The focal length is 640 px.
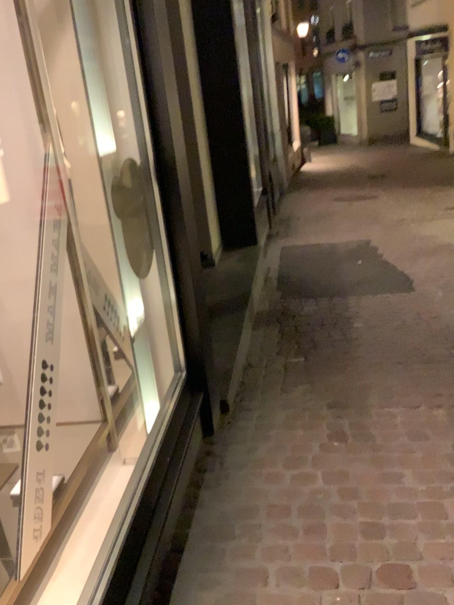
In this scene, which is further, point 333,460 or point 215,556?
point 333,460

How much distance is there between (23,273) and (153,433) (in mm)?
938

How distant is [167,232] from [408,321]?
2.08 metres

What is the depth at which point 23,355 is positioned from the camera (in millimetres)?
2705

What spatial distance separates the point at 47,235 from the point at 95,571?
1364mm

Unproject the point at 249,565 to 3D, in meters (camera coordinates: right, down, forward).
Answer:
(0.07, 0.79, 1.98)

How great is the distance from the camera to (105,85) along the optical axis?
2.32 metres

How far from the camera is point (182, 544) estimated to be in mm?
2118

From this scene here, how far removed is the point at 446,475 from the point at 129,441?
1.32m

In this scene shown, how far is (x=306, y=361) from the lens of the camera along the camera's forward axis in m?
3.55

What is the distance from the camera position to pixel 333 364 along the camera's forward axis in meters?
3.47

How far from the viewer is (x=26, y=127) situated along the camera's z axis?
2453mm

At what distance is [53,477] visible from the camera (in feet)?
6.85

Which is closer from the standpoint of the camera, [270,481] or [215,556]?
[215,556]

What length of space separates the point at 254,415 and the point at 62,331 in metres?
0.95

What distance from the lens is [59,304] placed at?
261 cm

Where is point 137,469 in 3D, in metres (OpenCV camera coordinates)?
(-0.28, 0.53, 2.05)

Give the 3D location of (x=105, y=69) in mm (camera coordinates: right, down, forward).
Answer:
(-446, -850, 2300)

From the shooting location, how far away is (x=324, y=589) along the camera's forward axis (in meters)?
1.85

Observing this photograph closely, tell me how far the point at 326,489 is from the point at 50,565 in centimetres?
96
